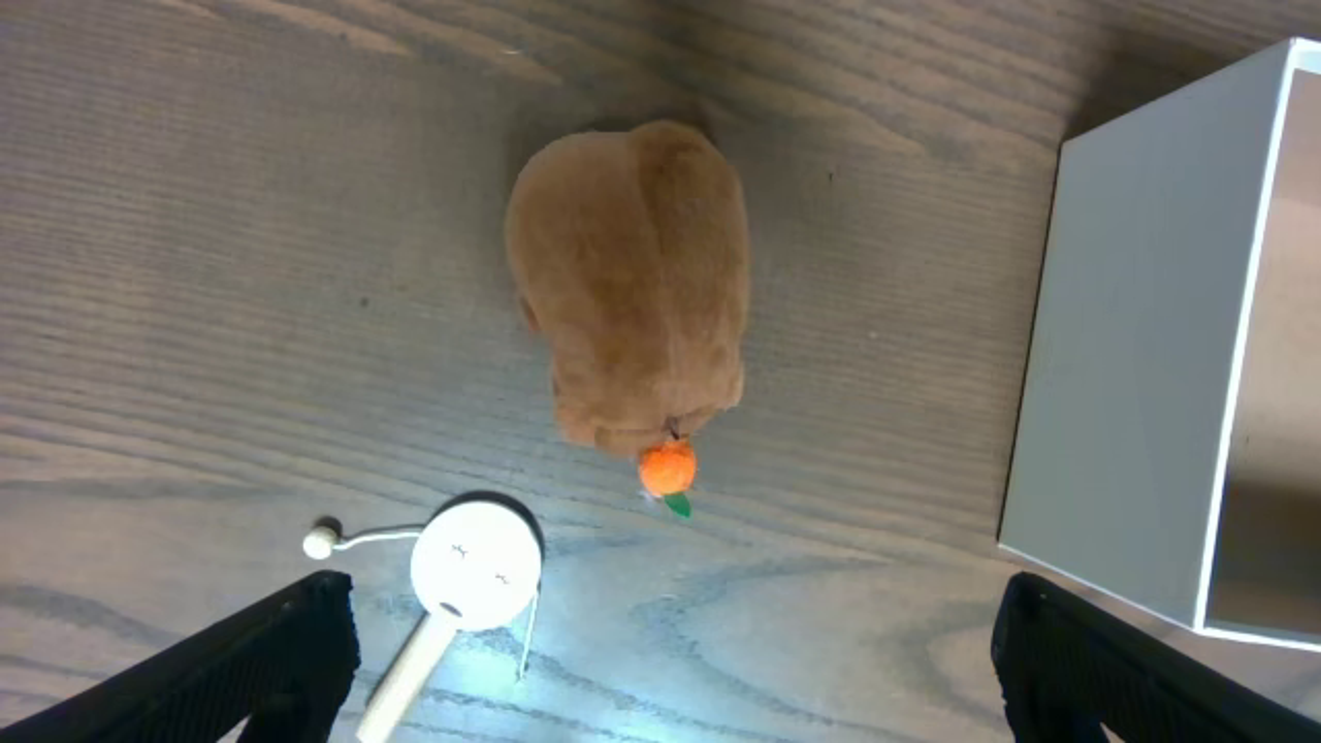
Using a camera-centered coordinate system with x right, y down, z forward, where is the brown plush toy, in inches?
-0.5, -1.8, 7.8
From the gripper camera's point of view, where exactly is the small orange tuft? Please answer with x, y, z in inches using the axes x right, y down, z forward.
0.0, 1.2, 9.3
